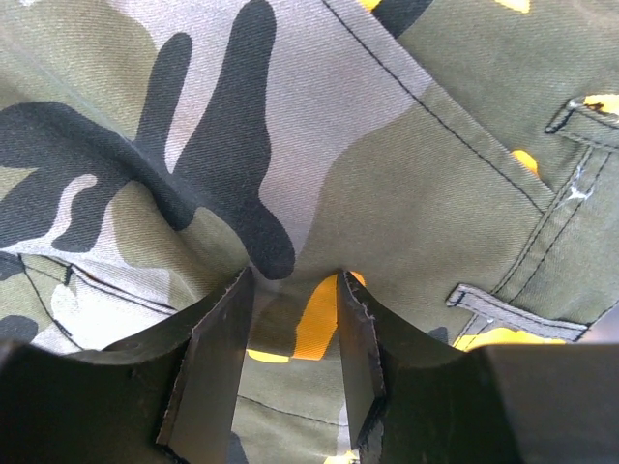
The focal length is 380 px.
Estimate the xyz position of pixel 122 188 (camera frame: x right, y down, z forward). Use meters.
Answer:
(-0.067, -0.018, 0.135)

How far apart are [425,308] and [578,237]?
69 mm

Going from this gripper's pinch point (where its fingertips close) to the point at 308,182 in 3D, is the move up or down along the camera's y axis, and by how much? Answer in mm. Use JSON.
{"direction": "up", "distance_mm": 37}

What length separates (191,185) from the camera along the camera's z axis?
0.137 metres

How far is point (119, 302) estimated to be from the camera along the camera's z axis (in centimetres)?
15.7

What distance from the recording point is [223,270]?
0.503 ft

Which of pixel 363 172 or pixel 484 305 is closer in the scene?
pixel 363 172

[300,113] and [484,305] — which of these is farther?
[484,305]

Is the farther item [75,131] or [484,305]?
[484,305]

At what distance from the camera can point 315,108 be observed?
12.9cm

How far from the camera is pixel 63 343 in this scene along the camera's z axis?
0.165 meters

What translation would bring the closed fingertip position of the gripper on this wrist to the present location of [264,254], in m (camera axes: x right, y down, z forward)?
(-0.012, -0.010, 0.001)

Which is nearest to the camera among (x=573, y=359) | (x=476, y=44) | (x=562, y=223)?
(x=573, y=359)

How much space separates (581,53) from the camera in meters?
0.124

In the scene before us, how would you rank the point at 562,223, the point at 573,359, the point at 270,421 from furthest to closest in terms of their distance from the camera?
1. the point at 270,421
2. the point at 562,223
3. the point at 573,359

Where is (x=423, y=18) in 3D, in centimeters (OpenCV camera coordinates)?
(3.6, -6.9, 11.8)

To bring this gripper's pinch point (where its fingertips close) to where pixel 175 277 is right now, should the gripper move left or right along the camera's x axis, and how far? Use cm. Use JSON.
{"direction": "left", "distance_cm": 4.5}

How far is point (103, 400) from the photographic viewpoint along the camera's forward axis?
0.049m

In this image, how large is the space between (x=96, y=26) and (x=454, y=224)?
138 millimetres

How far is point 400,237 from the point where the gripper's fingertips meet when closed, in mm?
47

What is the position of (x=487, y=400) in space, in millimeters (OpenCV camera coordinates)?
(15, 14, 33)

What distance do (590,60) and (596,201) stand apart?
0.055 metres

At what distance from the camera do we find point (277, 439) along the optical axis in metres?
0.194

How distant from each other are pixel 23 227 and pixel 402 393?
5.56 inches

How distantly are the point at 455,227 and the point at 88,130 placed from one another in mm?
141

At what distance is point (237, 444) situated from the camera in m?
0.196

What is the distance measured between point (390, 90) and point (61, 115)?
4.40 inches
